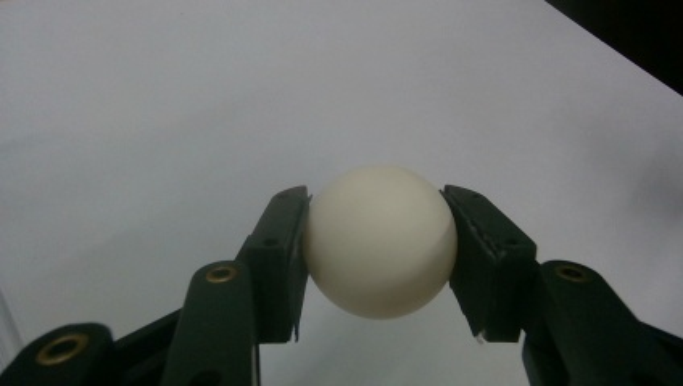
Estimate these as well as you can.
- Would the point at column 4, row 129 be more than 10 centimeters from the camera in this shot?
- yes
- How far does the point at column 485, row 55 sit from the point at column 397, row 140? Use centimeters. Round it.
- Straight line: 16 centimeters.
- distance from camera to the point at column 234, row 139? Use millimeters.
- I'd estimate 225 millimeters.
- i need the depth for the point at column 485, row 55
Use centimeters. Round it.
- Approximately 34 centimeters.
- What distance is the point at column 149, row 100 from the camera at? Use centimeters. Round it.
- That's 22 centimeters.
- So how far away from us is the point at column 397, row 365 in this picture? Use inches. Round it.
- Maybe 7 inches.
